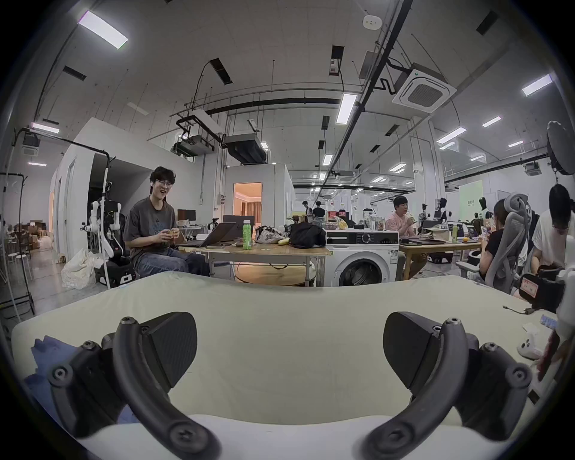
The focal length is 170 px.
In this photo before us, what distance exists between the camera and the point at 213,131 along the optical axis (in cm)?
387.3

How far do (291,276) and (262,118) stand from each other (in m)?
6.441

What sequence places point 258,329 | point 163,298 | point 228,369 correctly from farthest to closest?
1. point 163,298
2. point 258,329
3. point 228,369

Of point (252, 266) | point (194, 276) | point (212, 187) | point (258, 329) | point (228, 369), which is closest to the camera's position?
point (228, 369)

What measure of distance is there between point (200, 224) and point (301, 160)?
5.426 meters

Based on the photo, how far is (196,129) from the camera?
4.381 m

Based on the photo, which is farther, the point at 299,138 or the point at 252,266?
the point at 299,138

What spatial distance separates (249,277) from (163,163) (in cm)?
472.3

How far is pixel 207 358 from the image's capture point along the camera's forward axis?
0.303m

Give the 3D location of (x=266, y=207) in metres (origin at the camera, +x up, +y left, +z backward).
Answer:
(0.832, 0.775, -6.144)

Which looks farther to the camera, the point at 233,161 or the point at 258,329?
the point at 233,161

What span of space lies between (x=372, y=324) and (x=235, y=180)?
21.176 feet

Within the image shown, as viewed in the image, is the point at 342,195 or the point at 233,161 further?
the point at 342,195

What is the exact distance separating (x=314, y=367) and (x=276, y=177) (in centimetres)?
622.7

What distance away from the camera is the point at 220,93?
12.068ft

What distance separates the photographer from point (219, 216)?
5879 millimetres

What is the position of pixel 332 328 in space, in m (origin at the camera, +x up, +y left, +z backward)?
(-0.310, -0.141, -0.468)

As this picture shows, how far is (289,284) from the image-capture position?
125.6 cm

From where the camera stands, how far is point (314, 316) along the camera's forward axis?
1.831 feet

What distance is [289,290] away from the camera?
32.80 inches

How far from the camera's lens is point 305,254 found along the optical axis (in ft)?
3.132

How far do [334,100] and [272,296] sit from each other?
13.325ft

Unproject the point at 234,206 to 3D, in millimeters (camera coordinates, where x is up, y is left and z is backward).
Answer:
(914, 2002, -6168)
